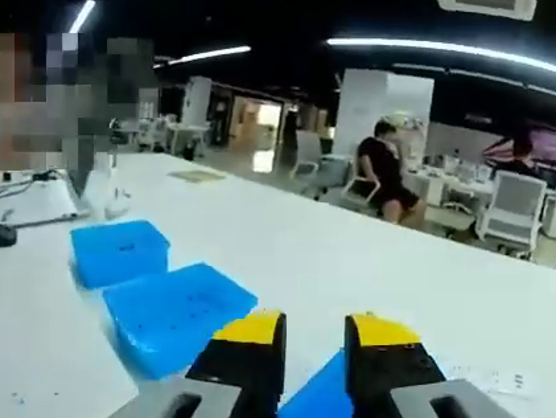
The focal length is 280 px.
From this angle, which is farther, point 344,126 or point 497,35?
point 344,126

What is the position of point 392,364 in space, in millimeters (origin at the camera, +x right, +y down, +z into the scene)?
(32, 47, 69)

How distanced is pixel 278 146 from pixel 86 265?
4.079 metres

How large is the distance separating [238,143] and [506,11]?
4.116 metres

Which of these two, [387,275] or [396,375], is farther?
[387,275]

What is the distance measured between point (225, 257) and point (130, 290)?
0.254 meters

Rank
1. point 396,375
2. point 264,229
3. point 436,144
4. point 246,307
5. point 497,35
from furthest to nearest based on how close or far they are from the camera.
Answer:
point 436,144 > point 497,35 > point 264,229 > point 246,307 > point 396,375

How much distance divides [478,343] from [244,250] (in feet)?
1.584

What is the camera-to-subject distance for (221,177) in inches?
49.17

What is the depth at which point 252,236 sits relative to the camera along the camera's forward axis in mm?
673

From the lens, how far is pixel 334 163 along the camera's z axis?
3246 mm

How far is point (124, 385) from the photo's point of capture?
217mm

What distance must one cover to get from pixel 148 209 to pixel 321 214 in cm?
54.6

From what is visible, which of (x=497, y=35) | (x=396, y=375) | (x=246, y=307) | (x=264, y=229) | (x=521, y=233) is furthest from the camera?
(x=497, y=35)

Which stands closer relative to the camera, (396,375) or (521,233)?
(396,375)

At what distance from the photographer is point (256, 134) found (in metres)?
4.382

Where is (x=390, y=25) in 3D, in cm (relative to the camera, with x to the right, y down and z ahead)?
(123.1, -208.1, 250.0)

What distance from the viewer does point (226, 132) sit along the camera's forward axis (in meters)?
4.677

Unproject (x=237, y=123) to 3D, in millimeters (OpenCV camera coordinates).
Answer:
(-701, -1396, 4469)

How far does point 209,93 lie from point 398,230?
452.6cm

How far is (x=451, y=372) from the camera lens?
27.2cm

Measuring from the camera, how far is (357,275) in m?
0.539

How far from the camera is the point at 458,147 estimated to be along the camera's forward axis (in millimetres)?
3599
